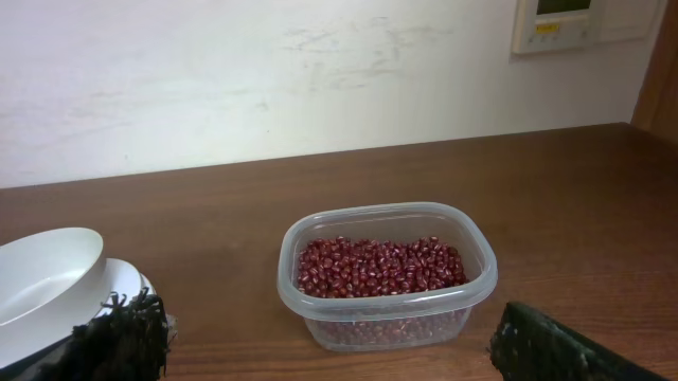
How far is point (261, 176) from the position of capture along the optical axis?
0.571m

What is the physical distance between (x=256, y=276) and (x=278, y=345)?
0.302 feet

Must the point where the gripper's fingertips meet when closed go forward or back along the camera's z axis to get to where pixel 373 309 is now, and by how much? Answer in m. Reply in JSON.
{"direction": "forward", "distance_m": 0.127}

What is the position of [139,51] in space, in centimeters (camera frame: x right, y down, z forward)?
(-30.7, -21.6, 53.1)

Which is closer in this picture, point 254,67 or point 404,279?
point 404,279

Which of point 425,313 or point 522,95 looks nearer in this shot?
point 425,313

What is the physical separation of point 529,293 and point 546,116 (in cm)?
43.2

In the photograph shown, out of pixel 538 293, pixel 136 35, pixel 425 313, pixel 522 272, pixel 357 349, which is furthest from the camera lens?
pixel 136 35

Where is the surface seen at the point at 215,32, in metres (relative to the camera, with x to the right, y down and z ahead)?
(-0.184, -0.241, 0.523)

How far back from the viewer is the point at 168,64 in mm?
542

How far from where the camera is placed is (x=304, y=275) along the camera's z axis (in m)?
0.275

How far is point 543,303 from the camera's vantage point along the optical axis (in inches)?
11.69

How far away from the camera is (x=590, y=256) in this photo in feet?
1.115

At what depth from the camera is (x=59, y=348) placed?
0.206 feet

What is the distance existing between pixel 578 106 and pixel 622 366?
69.1 cm

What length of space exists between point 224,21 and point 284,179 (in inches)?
10.06

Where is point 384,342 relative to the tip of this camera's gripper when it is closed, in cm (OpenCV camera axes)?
(3.6, 8.1, 16.5)

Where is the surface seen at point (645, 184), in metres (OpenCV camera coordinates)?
(0.401, -0.007, 0.441)

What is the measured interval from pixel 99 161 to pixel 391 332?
61.4cm

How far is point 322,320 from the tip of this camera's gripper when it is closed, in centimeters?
14.0

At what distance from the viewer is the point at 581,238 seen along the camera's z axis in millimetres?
364

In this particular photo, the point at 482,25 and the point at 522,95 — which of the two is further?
the point at 522,95

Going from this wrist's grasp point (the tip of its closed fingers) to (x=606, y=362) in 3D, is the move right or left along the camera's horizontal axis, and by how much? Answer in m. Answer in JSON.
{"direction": "right", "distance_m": 0.049}

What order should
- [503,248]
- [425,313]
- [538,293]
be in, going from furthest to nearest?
[503,248]
[538,293]
[425,313]

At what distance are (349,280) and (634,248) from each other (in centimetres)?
30.0

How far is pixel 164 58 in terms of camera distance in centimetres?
53.8

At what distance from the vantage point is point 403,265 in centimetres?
29.5
